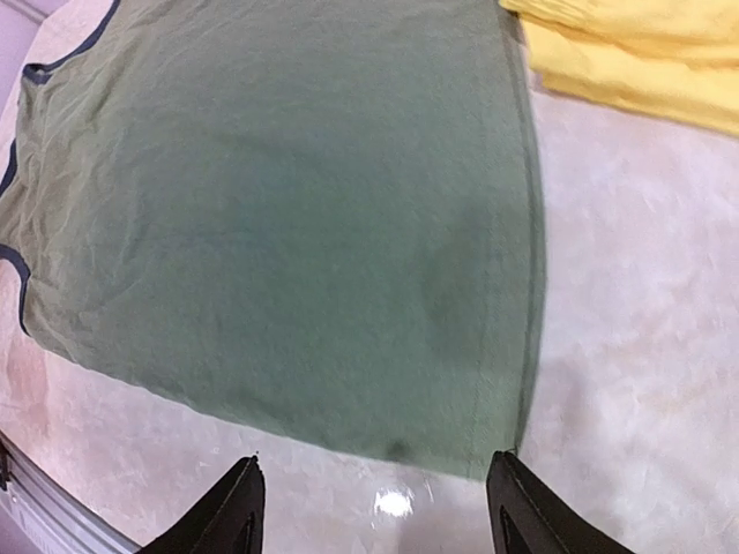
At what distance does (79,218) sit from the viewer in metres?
0.298

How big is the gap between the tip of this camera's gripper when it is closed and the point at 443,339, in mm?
111

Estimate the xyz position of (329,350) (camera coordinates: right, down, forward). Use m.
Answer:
(-0.023, 0.041, 0.213)

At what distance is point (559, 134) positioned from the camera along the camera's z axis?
0.191m

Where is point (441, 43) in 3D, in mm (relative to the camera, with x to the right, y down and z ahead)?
(44, -147, 217)

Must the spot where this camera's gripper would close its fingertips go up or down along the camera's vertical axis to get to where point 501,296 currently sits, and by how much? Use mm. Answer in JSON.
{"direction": "up", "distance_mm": 42}

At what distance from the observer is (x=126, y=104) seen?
303 millimetres

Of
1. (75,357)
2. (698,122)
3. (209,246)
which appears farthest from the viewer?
(75,357)

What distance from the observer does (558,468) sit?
17.1 cm

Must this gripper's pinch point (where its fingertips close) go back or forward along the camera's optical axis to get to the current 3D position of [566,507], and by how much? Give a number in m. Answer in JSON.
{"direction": "back", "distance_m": 0.030}

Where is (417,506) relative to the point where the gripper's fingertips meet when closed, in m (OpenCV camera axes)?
(0.024, 0.073, 0.095)

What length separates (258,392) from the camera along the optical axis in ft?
0.729

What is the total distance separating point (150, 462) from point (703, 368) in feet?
1.206

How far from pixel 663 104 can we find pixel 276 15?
281 mm

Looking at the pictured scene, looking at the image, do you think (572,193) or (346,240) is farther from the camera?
(346,240)

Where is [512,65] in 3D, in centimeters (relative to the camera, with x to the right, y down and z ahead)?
(8.4, -12.6, 20.3)

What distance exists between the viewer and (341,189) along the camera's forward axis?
22.3 centimetres

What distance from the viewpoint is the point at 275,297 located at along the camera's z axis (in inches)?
8.92

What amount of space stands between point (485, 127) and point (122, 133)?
0.310 m

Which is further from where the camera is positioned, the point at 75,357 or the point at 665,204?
the point at 75,357

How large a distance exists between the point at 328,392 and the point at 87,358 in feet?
0.758

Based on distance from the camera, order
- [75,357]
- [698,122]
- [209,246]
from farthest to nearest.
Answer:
[75,357] > [209,246] > [698,122]

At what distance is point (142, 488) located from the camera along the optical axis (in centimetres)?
24.4

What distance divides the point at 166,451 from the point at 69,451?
0.154 meters

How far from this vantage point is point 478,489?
18.1cm

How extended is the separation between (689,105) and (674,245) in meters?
0.082

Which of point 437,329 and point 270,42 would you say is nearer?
point 437,329
